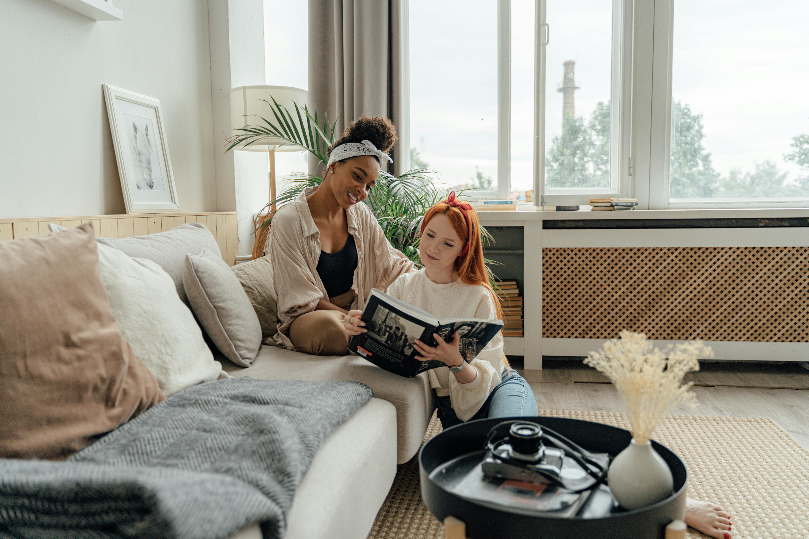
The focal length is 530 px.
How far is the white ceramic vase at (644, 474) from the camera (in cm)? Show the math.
Opposite edges: (630, 441), (669, 496)
True size: about 10.5 cm
Size in pixels = sqrt((669 - 630)^2 + (496 - 441)^2) = 67 px
Distance = focal length * true size / size in pixels = 530 * 10.5 / 67 = 83.1 cm
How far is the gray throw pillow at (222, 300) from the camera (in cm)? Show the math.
Opposite edges: (187, 254), (250, 365)
True size: about 37.5 cm
Size in pixels = sqrt((250 - 187)^2 + (365 - 254)^2) = 128 px
Distance = focal length * true size / size in pixels = 530 * 37.5 / 128 = 155.3 cm
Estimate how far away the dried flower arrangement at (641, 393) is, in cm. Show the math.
Opposite edges: (625, 406), (711, 349)
True size: about 16.1 cm
Size in pixels = sqrt((711 - 625)^2 + (406 - 349)^2) = 103 px
Distance = focal length * true size / size in pixels = 530 * 16.1 / 103 = 82.8 cm
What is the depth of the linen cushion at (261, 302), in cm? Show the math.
Opposite edges: (250, 260), (276, 345)
True size: about 31.6 cm
Size in pixels = sqrt((276 - 250)^2 + (345 - 260)^2) = 89 px
Distance = focal length * true size / size in pixels = 530 * 31.6 / 89 = 188.2 cm
